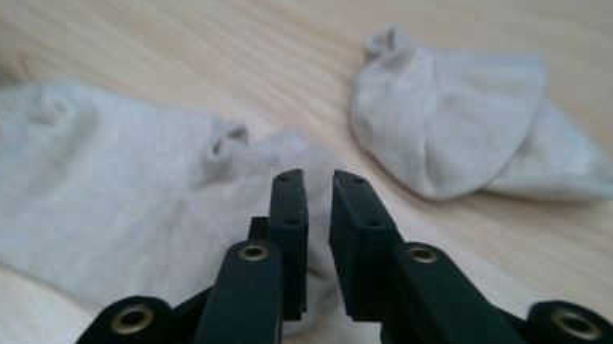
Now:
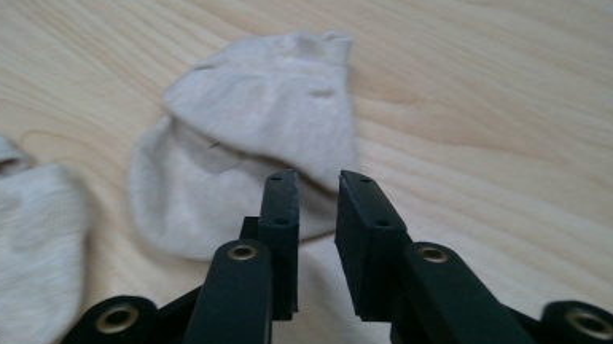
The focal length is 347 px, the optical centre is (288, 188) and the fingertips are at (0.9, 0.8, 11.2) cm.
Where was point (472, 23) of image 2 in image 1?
[535, 32]
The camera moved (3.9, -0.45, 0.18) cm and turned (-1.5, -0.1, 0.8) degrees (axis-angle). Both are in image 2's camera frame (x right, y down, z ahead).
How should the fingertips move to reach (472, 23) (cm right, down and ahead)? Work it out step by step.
In image 1: (535, 32)
Lens distortion: small
With the camera's turn undone = (535, 32) rotated by (1.5, 0.1, -0.8) degrees = (537, 17)
Disparity in x = 537 - 472 = 65 px
Pixels from centre = 537 - 288 = 249 px
Depth = (focal length * move right - pixels from centre * move ahead) / disparity = (347 * 3.9 - 249 * 0.18) / 65 = (1353.3 - 44.82) / 65 = 1308.48 / 65 = 20.1 cm
Right of the camera: about 10.7 cm
Down from the camera: about -9.8 cm
Offset = (right, down, depth) - fingertips = (10.7, -9.8, 20.1) - (0.9, 0.8, 11.2) = (9.8, -10.6, 8.9) cm
Between the fingers? no
